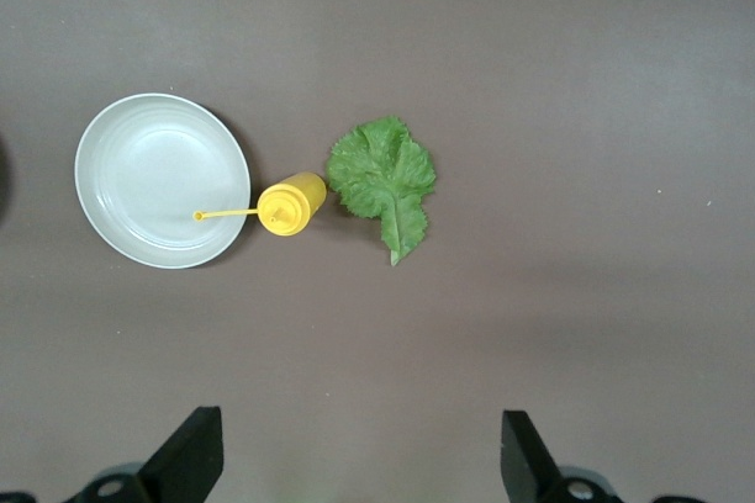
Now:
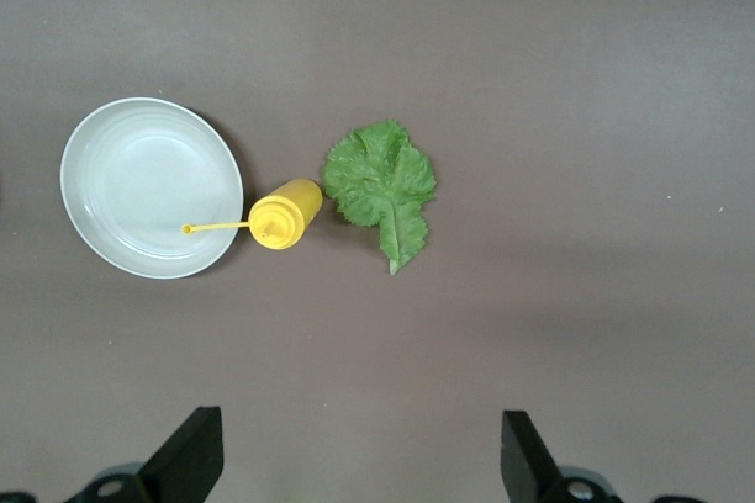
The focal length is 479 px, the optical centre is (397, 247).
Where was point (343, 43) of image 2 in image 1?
[347, 43]
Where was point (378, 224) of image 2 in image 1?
[379, 216]
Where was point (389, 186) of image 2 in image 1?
[390, 180]
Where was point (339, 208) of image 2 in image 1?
[343, 201]
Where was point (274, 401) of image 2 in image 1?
[278, 390]
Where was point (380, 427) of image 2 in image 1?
[381, 416]
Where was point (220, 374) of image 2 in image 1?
[225, 363]
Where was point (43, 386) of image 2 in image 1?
[53, 375]
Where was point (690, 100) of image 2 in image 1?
[678, 98]
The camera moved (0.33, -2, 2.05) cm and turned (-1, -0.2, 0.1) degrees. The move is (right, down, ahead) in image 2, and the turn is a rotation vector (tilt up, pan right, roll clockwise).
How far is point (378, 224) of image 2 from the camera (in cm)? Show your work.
In image 1: (379, 216)
Lens distortion: small
With the camera's turn undone = (379, 216) rotated by (1, 0.2, -0.1) degrees = (381, 208)
Disparity in y = 208 - 224 = -16 px
Pixels from centre = 208 - 247 = -39 px
Depth = (focal length * move down - pixels from centre * move ahead) / disparity = (479 * (-2) - (-39) * 2.05) / (-16) = (-958 - (-79.95)) / (-16) = -878.05 / (-16) = 54.9 cm
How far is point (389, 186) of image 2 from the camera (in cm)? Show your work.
In image 1: (390, 180)
Lens distortion: small
With the camera's turn undone = (390, 180) rotated by (1, 0.2, -0.1) degrees = (392, 171)
Disparity in y = 171 - 186 = -15 px
Pixels from centre = 171 - 247 = -76 px
Depth = (focal length * move down - pixels from centre * move ahead) / disparity = (479 * (-2) - (-76) * 2.05) / (-15) = (-958 - (-155.8)) / (-15) = -802.2 / (-15) = 53.5 cm
